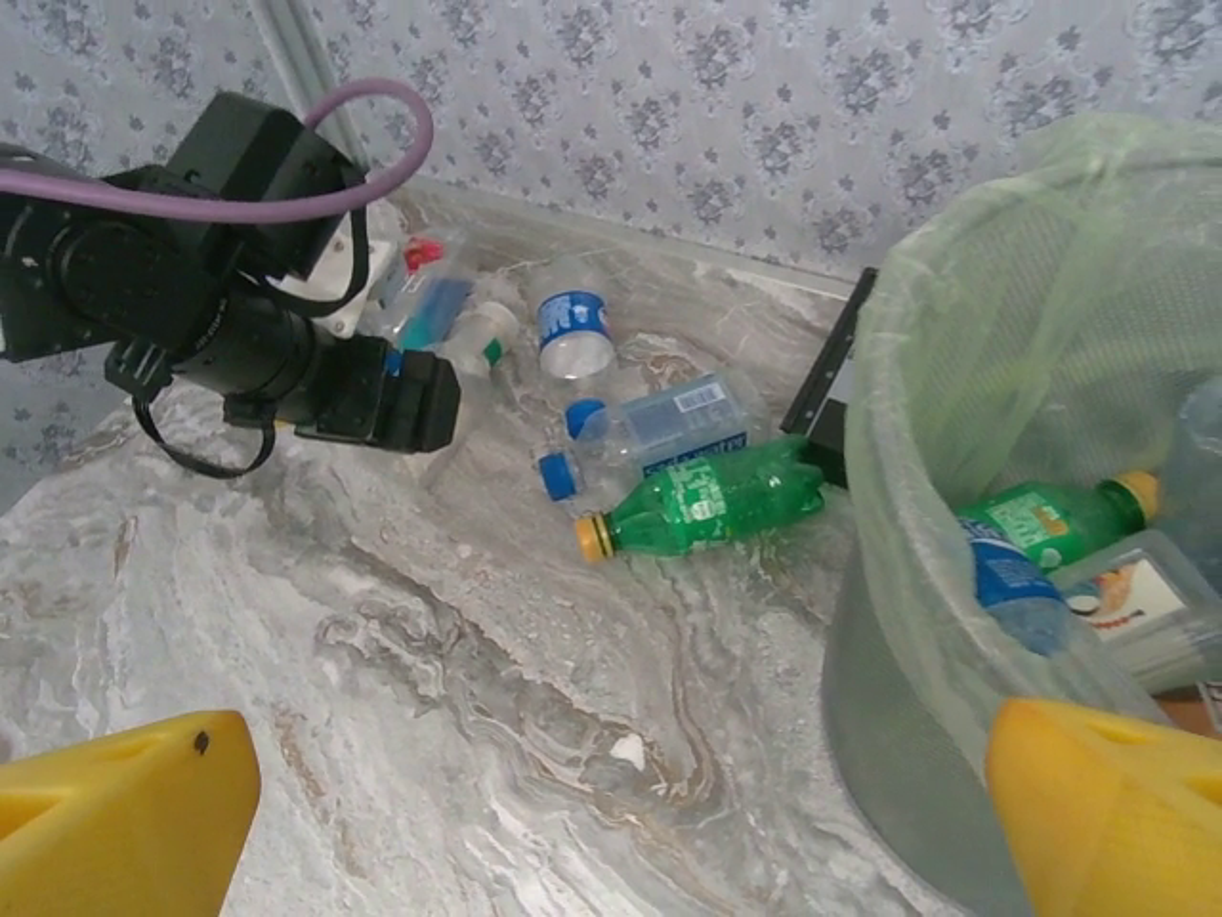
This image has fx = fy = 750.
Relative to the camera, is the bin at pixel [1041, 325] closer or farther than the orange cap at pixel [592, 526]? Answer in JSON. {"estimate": "closer"}
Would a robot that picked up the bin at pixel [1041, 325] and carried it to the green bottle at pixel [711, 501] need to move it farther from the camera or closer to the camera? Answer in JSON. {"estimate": "farther"}
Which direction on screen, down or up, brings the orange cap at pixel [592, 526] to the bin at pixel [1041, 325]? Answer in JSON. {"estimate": "up"}
